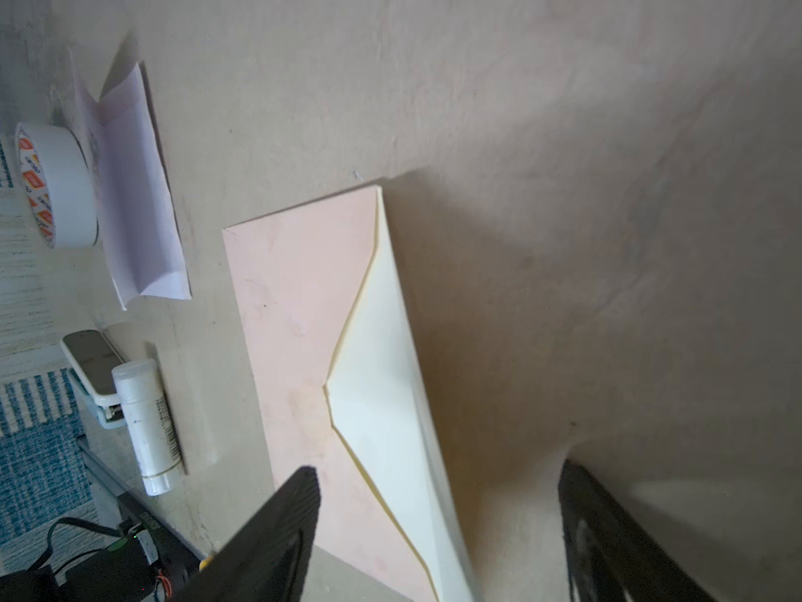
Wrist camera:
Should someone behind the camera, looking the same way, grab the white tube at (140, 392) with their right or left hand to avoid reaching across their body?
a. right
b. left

b

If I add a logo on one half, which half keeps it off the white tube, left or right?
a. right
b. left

a

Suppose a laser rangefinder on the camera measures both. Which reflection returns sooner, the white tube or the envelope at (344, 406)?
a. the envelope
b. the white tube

a

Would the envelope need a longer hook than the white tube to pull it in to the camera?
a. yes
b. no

b

